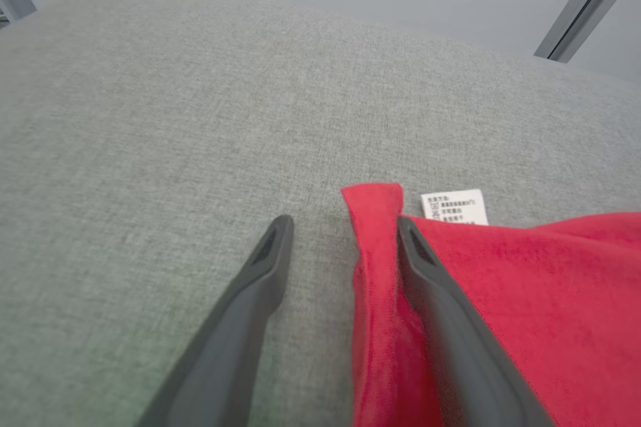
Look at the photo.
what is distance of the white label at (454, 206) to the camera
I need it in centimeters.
approx. 12.4 cm
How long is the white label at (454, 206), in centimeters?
approx. 2.7 cm
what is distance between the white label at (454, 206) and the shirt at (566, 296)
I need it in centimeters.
approx. 5.1 cm
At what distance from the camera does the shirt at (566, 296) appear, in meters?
approx. 0.103 m
